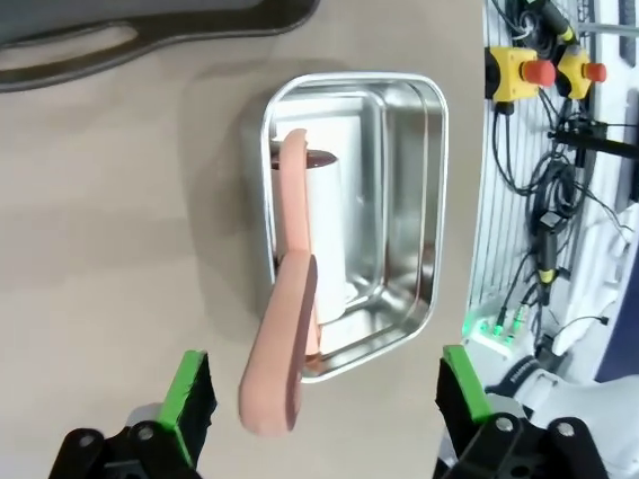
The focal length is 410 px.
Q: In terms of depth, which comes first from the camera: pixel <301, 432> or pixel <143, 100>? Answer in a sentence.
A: In the depth comparison of pixel <301, 432> and pixel <143, 100>, the closer one is pixel <143, 100>.
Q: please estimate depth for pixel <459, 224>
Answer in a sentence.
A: The camera is separated from pixel <459, 224> by 371 millimetres.
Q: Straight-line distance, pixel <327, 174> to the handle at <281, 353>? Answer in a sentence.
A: The straight-line distance between pixel <327, 174> and the handle at <281, 353> is 116 millimetres.
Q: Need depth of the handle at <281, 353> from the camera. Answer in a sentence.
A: The estimated depth of the handle at <281, 353> from the camera is 134 millimetres.
